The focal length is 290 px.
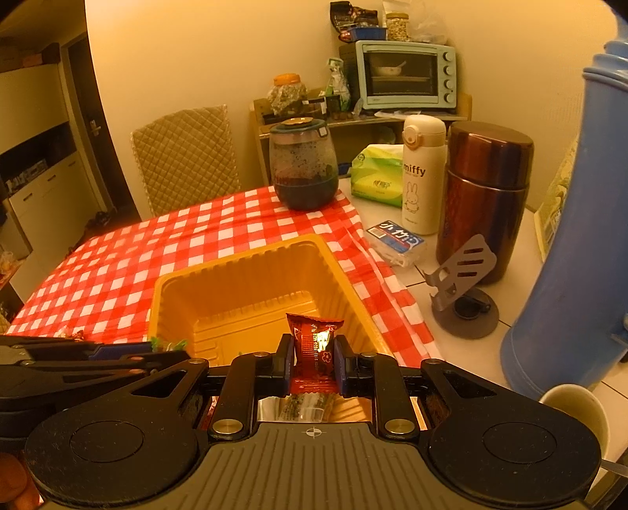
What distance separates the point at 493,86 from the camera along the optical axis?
777 millimetres

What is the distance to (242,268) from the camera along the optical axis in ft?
1.139

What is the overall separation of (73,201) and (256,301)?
291.6 centimetres

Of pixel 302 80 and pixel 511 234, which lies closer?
pixel 511 234

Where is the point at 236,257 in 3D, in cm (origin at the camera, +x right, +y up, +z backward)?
(-9.1, 1.7, -34.5)

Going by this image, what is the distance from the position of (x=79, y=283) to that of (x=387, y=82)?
1206 millimetres

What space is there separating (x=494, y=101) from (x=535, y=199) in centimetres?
40.3

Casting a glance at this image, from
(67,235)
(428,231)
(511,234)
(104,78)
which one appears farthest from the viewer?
(67,235)

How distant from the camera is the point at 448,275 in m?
0.299

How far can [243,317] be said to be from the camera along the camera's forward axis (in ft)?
1.159

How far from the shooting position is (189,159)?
42.21 inches

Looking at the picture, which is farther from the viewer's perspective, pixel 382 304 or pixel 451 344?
pixel 382 304

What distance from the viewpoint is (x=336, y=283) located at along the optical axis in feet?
0.973

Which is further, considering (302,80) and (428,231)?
(302,80)

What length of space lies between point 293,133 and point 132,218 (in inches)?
107.79

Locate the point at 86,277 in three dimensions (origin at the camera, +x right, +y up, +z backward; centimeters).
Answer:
(-46.6, -1.3, -47.6)

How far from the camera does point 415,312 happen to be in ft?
1.063

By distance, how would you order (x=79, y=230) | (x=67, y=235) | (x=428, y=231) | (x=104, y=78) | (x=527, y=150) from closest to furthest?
(x=527, y=150) → (x=428, y=231) → (x=104, y=78) → (x=67, y=235) → (x=79, y=230)

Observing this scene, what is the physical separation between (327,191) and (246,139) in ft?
3.079

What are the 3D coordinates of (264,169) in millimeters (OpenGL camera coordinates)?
(-178, 377, -1041)

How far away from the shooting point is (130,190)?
51.38 inches

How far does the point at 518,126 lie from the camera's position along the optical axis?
2.451 ft

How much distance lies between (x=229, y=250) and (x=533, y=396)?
0.469 meters
